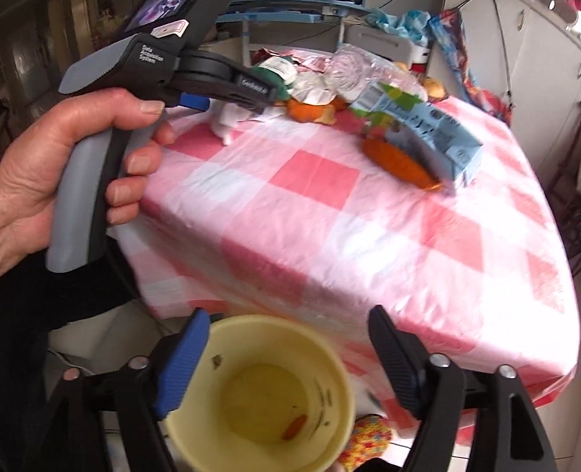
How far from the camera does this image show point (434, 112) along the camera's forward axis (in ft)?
0.557

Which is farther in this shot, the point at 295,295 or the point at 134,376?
the point at 295,295

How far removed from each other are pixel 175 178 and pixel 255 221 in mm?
79

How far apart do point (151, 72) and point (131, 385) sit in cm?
12.8

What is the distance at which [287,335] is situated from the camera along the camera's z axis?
0.953 ft

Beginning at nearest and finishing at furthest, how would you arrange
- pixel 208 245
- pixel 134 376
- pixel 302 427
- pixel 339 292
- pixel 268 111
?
pixel 134 376 → pixel 339 292 → pixel 208 245 → pixel 268 111 → pixel 302 427

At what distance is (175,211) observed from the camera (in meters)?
0.159

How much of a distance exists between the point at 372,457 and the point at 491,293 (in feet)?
1.442

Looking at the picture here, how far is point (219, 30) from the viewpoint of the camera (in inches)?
46.60

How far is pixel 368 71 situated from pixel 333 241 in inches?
7.00

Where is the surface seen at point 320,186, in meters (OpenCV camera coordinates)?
(0.022, -0.036, 0.181)

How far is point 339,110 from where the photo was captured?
0.259 meters

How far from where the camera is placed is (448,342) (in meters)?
0.113

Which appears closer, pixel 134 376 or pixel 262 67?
pixel 134 376

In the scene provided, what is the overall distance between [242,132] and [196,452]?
1.144 feet

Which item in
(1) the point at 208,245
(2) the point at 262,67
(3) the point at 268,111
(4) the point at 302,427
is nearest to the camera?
(1) the point at 208,245

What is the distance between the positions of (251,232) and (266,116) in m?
0.152

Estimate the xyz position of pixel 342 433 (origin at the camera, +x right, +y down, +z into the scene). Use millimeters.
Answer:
(59, 221, 219)

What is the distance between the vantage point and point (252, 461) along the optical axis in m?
0.269

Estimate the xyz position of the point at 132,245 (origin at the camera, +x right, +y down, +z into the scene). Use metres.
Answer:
(-0.173, 0.009, 0.241)

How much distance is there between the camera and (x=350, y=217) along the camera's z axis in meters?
0.163

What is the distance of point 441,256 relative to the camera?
0.147 metres

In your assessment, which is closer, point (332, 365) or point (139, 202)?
point (139, 202)
